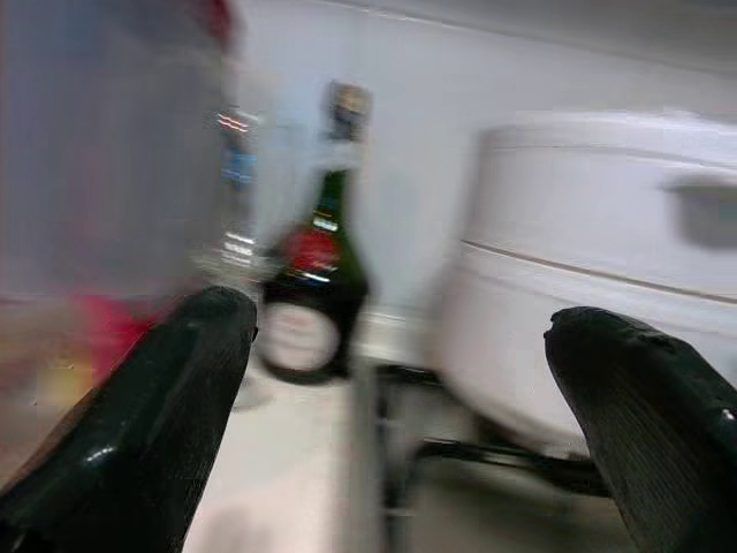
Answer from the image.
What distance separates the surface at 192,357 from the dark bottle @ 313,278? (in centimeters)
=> 30.2 centimetres
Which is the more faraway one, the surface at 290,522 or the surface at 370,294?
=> the surface at 370,294
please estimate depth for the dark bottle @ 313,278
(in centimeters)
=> 36.9 centimetres
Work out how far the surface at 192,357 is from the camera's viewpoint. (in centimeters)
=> 6.8 centimetres
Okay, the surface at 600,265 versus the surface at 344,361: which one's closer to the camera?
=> the surface at 600,265
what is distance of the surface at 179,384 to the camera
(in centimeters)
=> 6.3 centimetres
